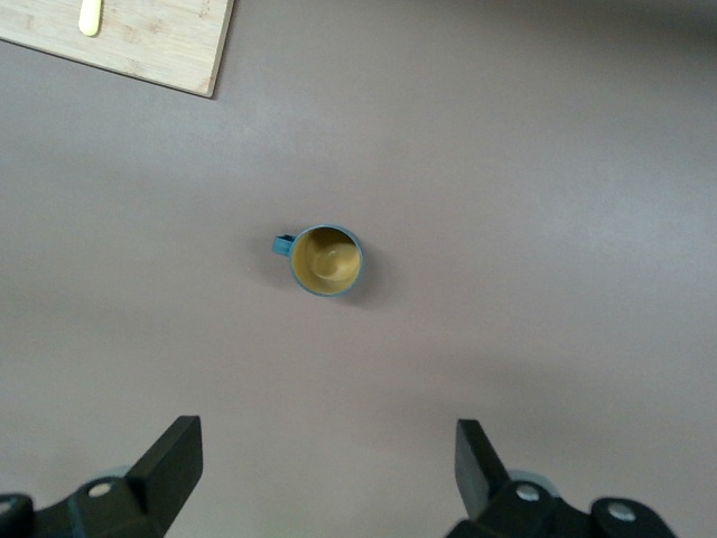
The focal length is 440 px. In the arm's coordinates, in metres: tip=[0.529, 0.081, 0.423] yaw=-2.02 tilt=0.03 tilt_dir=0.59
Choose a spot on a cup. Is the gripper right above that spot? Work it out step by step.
Cup: pixel (325, 254)
Where the gripper would land: (358, 282)
Offset right in the picture ≈ -0.043 m
Offset up in the picture ≈ 0.038 m
Picture right, in the arm's axes = (cos(yaw), sin(yaw)) = (cos(-2.02), sin(-2.02)) = (-0.434, -0.901)
Picture up, in the arm's axes = (-sin(yaw), cos(yaw)) = (0.901, -0.434)
Move = offset right × picture right + offset up × picture up = -0.043 × (-0.434, -0.901) + 0.038 × (0.901, -0.434) = (0.053, 0.022) m
Goal = tip + move = (0.529, 0.081) + (0.053, 0.022) = (0.582, 0.103) m
Distance to move = √(0.053² + 0.022²) = 0.057 m
Lined up (within 0.02 m)? 0.057 ≥ 0.02, so no
